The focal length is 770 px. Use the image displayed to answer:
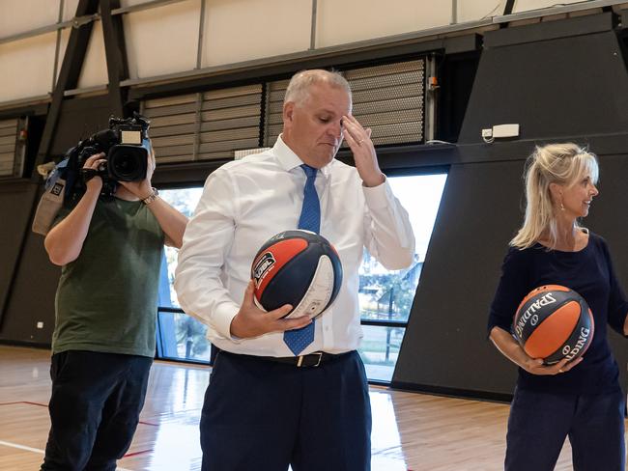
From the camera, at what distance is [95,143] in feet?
9.11

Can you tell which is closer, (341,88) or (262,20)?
(341,88)

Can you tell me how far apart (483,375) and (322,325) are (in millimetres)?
5453

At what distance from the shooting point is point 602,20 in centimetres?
679

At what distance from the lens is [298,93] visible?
6.26 feet

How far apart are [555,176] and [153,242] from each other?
4.44 feet

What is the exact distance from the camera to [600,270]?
91.9 inches

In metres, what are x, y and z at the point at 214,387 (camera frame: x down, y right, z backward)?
(0.36, -0.24, -1.83)

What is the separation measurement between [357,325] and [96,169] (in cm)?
117

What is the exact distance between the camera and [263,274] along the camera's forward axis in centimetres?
167

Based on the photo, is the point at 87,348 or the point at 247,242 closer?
the point at 247,242

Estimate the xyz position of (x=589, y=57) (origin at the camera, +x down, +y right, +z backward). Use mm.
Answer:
(-1586, 2454, -6887)

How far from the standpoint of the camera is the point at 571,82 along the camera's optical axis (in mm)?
7008

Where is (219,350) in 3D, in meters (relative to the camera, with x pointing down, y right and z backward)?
(0.28, -0.23, -1.89)

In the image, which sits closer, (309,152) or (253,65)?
(309,152)

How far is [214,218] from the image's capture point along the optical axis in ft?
6.14

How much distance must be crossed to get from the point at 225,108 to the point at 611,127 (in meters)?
4.44

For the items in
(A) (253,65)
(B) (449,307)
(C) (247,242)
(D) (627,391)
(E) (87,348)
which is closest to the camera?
(C) (247,242)

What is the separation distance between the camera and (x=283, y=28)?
875cm

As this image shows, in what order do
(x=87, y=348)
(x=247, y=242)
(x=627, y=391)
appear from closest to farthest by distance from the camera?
(x=247, y=242) < (x=87, y=348) < (x=627, y=391)

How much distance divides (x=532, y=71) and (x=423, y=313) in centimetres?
249

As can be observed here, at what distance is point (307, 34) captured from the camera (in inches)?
337

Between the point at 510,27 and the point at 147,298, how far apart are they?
18.6 ft
